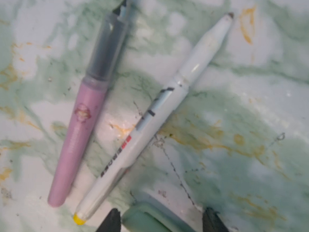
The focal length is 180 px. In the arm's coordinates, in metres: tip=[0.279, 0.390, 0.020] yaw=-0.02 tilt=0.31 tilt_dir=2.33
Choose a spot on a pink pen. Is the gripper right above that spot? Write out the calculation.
Pink pen: pixel (82, 123)
Going straight down, the gripper lands at: (161, 209)
Offset right in the image ≈ -0.038 m
Offset up in the image ≈ 0.048 m
Image right, in the arm's axes = (cos(yaw), sin(yaw)) = (cos(-0.02), sin(-0.02)) = (1.000, -0.020)
Image up, in the arm's axes = (-sin(yaw), cos(yaw)) = (0.020, 1.000)
Move = offset right * image right + offset up * image up = -0.038 * (1.000, -0.020) + 0.048 * (0.020, 1.000) = (-0.037, 0.049) m
New position = tip + move = (0.279, 0.390) + (-0.037, 0.049) = (0.242, 0.439) m
Distance to move = sqrt((-0.037)^2 + 0.049^2) = 0.061 m
Lined up (within 0.02 m)? 0.061 >= 0.02, so no
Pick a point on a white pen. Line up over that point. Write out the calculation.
White pen: pixel (149, 123)
Going straight down, the gripper lands at: (161, 209)
Offset right in the image ≈ -0.004 m
Offset up in the image ≈ 0.050 m
Image right, in the arm's axes = (cos(yaw), sin(yaw)) = (cos(-0.02), sin(-0.02)) = (1.000, -0.020)
Image up, in the arm's axes = (-sin(yaw), cos(yaw)) = (0.020, 1.000)
Move = offset right * image right + offset up * image up = -0.004 * (1.000, -0.020) + 0.050 * (0.020, 1.000) = (-0.003, 0.050) m
New position = tip + move = (0.279, 0.390) + (-0.003, 0.050) = (0.276, 0.440) m
Distance to move = sqrt((-0.003)^2 + 0.050^2) = 0.050 m
Lined up before moving (within 0.02 m)? 0.050 >= 0.02, so no
